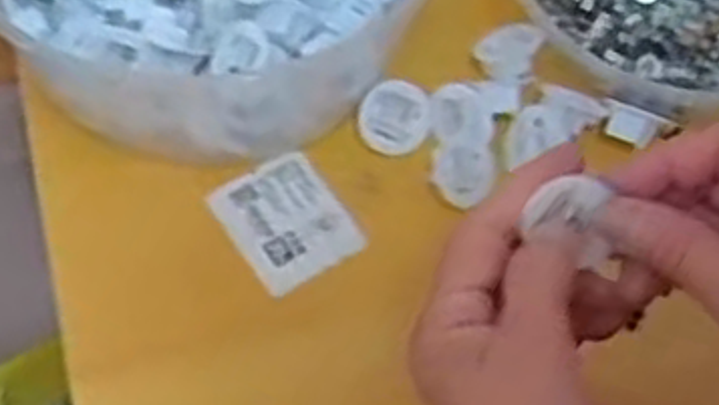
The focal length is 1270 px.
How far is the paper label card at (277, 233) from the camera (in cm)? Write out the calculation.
Opposite edges: (250, 171), (321, 274)
Actual size ≈ 5.4 cm
Size in the image = √((321 − 250)² + (274 − 171)²) = 125 px
Depth = focal length × actual size / size in the image = 1270 × 5.4 / 125 = 54.9 cm
